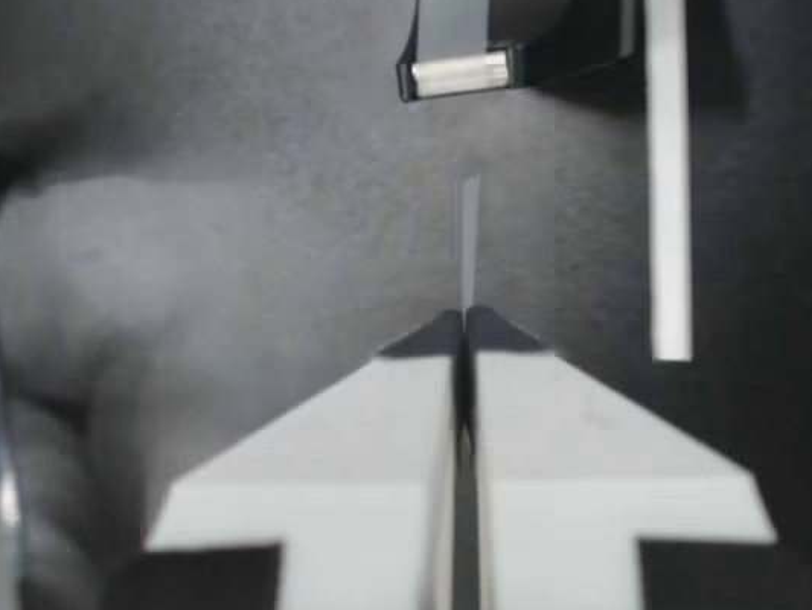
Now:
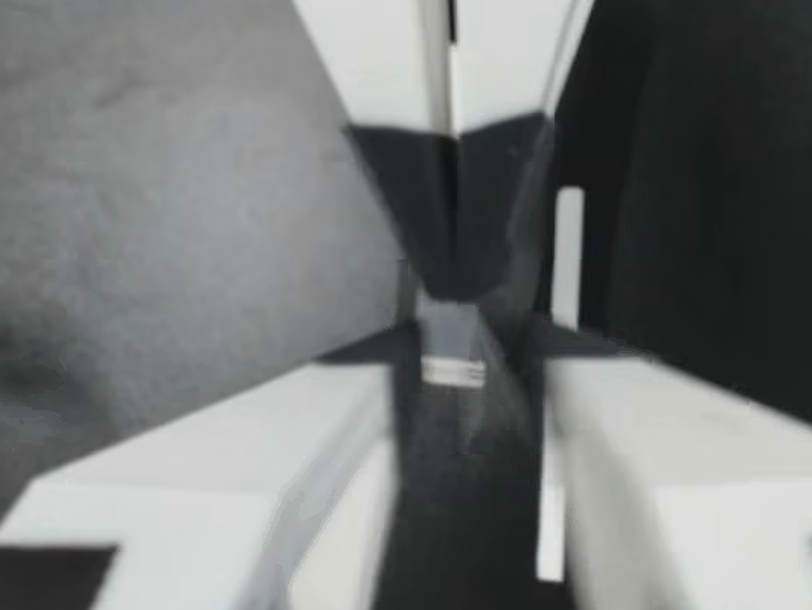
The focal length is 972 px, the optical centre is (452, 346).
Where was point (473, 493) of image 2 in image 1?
[574, 273]
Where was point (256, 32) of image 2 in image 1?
out of view
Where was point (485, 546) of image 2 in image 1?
[595, 340]
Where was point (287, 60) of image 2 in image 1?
out of view
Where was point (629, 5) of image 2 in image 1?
out of view
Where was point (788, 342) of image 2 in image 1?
out of view
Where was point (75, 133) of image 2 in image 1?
out of view
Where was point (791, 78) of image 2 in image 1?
out of view
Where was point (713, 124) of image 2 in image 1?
out of view
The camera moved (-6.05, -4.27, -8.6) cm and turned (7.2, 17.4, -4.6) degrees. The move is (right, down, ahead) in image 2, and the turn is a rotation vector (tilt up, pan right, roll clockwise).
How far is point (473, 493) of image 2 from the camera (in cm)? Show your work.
In image 1: (574, 273)
Lens distortion: small
Without the rotation = (574, 273) rotated by (-7.2, -17.4, 4.6) degrees = (277, 394)
Disparity in x = 277 - 473 = -196 px
Pixels from centre = 277 - 452 = -175 px
Depth = (focal length × move right - pixels from centre × move ahead) / disparity = (972 × (-6.05) - (-175) × (-8.6)) / (-196) = (-5880.6 - 1505) / (-196) = -7385.6 / (-196) = 37.7 cm
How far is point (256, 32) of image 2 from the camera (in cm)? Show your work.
In image 1: out of view, so can't triangulate
Depth ≈ 39.1 cm
